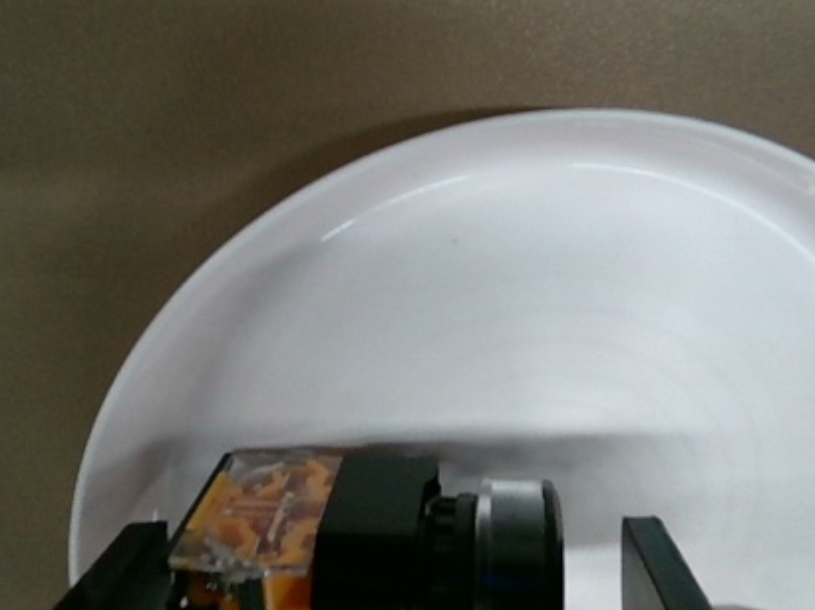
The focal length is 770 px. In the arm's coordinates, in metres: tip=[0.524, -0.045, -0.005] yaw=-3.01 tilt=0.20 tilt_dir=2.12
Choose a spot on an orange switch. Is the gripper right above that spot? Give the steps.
Orange switch: pixel (364, 567)
Where the gripper would land: (395, 533)
Offset right in the image ≈ -0.006 m
Offset up in the image ≈ 0.019 m, after correcting for the viewing angle (in raw pixels, the point is below the landing spot)
Image right, in the arm's axes = (cos(yaw), sin(yaw)) = (cos(-3.01), sin(-3.01)) = (-0.991, -0.131)
Image up, in the arm's axes = (-sin(yaw), cos(yaw)) = (0.131, -0.991)
Move = offset right × image right + offset up × image up = -0.006 × (-0.991, -0.131) + 0.019 × (0.131, -0.991) = (0.008, -0.018) m
Goal = tip + move = (0.524, -0.045) + (0.008, -0.018) = (0.532, -0.063) m
Distance to move = √(0.008² + (-0.018)²) = 0.01970 m
Lined up (within 0.02 m)? 0.01970 < 0.02, so yes
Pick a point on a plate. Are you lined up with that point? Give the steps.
Plate: pixel (700, 312)
Where the gripper would land: (395, 533)
Offset right in the image ≈ 0.063 m
Offset up in the image ≈ 0.048 m
Image right, in the arm's axes = (cos(yaw), sin(yaw)) = (cos(-3.01), sin(-3.01)) = (-0.991, -0.131)
Image up, in the arm's axes = (-sin(yaw), cos(yaw)) = (0.131, -0.991)
Move = offset right × image right + offset up × image up = 0.063 × (-0.991, -0.131) + 0.048 × (0.131, -0.991) = (-0.056, -0.056) m
Goal = tip + move = (0.524, -0.045) + (-0.056, -0.056) = (0.468, -0.101) m
Distance to move = √((-0.056)² + (-0.056)²) = 0.079 m
Lined up (within 0.02 m)? 0.079 ≥ 0.02, so no
